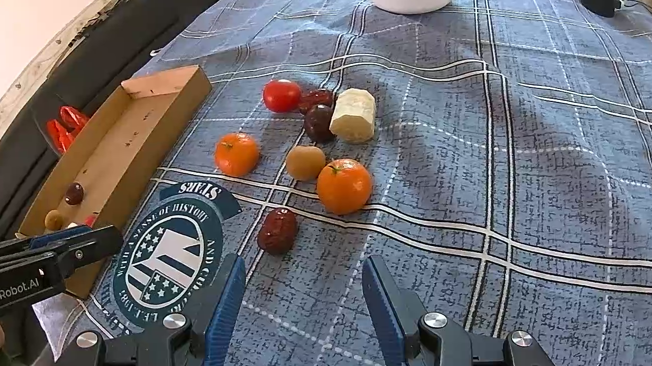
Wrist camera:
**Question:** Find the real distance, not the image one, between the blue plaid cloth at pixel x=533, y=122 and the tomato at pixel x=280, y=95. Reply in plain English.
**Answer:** roughly 209 mm

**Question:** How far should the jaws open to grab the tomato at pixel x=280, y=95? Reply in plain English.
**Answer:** Just about 35 mm.

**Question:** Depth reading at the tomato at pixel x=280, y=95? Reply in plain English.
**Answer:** I'd say 268 mm.

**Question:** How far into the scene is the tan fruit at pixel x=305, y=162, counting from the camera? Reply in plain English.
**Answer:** The depth is 212 mm.

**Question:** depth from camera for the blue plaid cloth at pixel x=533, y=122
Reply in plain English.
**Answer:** About 165 mm from the camera.

